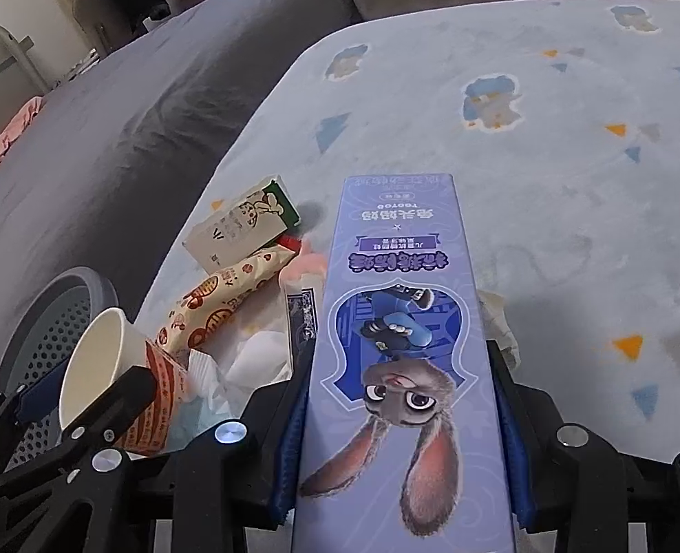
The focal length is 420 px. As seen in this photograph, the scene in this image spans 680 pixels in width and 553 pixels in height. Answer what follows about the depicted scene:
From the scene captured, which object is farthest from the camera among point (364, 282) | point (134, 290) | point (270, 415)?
point (134, 290)

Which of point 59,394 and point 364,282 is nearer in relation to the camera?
point 364,282

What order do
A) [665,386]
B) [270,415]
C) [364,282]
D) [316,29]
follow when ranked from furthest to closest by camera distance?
[316,29], [665,386], [364,282], [270,415]

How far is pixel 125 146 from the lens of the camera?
577 millimetres

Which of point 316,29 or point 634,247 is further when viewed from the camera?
point 316,29

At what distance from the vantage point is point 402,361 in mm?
100

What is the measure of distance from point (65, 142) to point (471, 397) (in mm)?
997

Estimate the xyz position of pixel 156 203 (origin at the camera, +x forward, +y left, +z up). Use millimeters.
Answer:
(605, 286, 108)

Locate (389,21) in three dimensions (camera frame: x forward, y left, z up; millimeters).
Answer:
(496, -57, 345)

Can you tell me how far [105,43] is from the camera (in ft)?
5.364

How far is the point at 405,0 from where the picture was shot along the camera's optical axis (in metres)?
1.670

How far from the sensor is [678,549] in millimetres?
41

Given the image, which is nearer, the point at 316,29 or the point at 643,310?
the point at 643,310

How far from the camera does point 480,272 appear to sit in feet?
0.764

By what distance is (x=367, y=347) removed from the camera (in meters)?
0.105

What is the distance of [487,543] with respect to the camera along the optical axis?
6.5cm

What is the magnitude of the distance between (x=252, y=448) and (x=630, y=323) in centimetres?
19.3

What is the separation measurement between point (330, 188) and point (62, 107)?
1.428m

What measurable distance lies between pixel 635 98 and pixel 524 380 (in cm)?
25.2

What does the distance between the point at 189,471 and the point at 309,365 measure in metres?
0.045

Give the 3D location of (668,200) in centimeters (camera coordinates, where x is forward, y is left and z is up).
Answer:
(20.2, -20.2, 4.6)

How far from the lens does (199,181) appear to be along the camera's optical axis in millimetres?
669

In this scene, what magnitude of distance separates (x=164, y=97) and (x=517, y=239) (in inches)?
24.80
